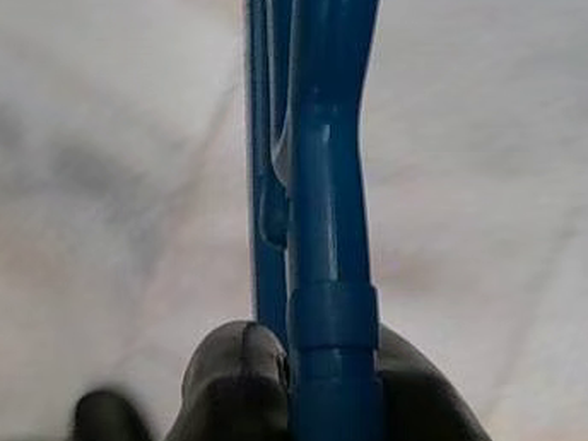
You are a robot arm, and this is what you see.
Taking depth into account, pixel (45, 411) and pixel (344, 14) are 58.5 cm apart.
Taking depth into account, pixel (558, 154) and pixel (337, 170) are 62.5 cm apart.
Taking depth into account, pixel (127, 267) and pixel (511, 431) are 37.4 cm apart.
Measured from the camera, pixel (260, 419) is 6.6 cm away.
